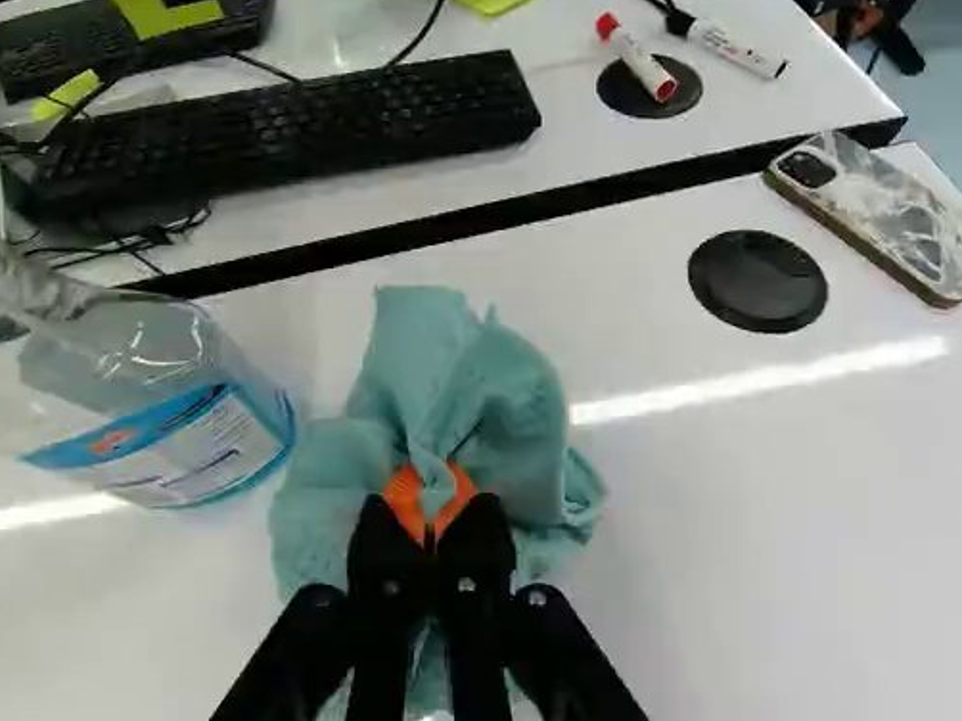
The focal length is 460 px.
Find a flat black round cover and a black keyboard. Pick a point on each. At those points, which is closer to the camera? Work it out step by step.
Flat black round cover: at (757, 282), depth ≈ 32.0 cm
Black keyboard: at (292, 135), depth ≈ 38.7 cm
Compare the depths: 32.0 < 38.7
Closer to the camera: flat black round cover
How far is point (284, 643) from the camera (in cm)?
11.1
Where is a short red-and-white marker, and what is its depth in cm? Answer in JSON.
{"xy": [633, 58], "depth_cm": 40.3}
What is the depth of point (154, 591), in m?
0.273
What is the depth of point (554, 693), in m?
0.108
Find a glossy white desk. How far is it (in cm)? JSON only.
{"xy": [792, 597], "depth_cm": 24.2}
